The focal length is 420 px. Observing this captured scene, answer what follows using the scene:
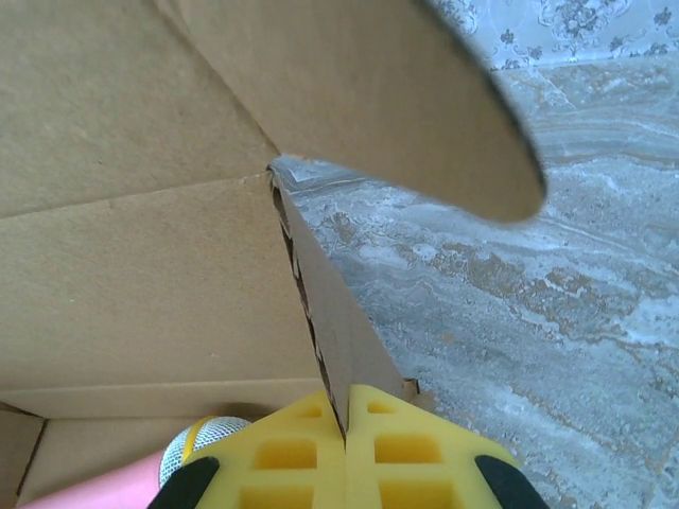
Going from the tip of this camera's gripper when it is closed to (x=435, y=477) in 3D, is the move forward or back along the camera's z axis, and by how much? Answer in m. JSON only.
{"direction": "back", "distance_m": 0.034}

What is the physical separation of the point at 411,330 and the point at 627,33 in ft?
1.031

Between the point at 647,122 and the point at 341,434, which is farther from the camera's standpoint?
the point at 647,122

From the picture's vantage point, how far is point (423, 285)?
0.922ft

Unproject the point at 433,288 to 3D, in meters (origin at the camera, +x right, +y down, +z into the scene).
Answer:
(0.062, 0.023, 0.278)

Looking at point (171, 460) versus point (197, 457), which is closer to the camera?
point (197, 457)

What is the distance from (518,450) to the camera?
8.53 inches

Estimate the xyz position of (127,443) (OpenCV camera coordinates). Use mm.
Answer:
(-143, 126, 275)

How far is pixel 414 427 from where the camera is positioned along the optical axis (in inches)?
2.86

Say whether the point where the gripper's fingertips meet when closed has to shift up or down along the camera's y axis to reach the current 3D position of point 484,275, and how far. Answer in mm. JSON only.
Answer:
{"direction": "up", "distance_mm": 22}

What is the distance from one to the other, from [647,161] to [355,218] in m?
0.208

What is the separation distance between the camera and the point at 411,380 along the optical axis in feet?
0.822

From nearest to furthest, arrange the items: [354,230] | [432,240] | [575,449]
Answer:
[575,449] < [432,240] < [354,230]

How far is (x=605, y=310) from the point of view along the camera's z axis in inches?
9.49

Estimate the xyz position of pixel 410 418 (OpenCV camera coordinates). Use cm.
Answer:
(1.3, 3.0, 7.6)

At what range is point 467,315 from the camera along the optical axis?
0.262 m

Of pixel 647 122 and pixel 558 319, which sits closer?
pixel 558 319

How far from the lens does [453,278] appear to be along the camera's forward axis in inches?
10.94

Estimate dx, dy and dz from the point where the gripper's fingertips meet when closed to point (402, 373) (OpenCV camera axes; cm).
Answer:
(3.7, 3.8, 16.1)

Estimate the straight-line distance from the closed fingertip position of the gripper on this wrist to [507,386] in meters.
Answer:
0.174

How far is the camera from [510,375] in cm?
23.7

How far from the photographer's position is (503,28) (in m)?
0.361

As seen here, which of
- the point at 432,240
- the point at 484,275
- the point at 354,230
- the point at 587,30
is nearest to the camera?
the point at 484,275

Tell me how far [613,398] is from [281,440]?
217 mm

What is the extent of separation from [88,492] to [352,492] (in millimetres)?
263

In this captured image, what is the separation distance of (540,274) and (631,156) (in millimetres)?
116
